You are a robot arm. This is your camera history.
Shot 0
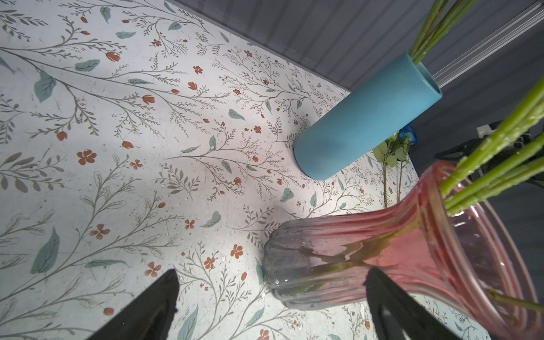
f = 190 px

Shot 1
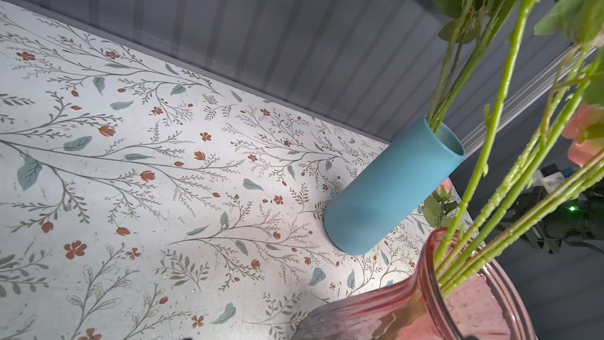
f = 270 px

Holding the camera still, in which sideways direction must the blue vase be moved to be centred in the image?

Left.

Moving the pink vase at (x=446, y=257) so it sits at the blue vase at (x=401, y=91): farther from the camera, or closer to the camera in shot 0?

Farther.

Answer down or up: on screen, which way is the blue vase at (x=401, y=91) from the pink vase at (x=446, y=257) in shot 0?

Up.

